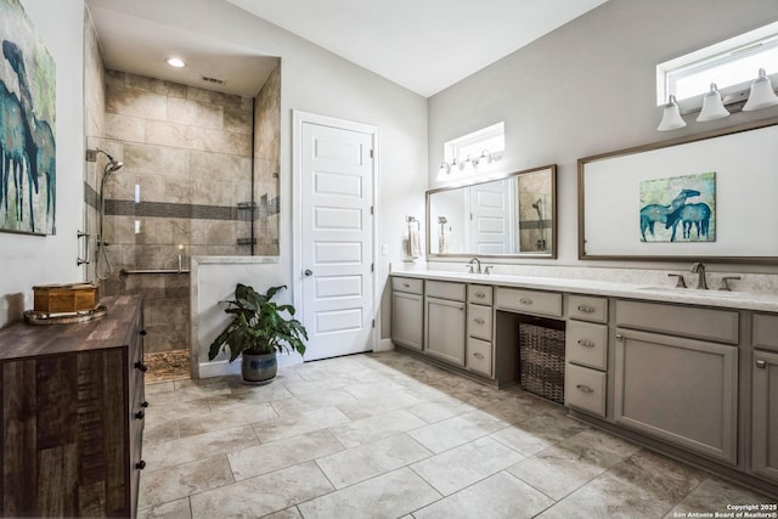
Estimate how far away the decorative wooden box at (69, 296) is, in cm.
151.3
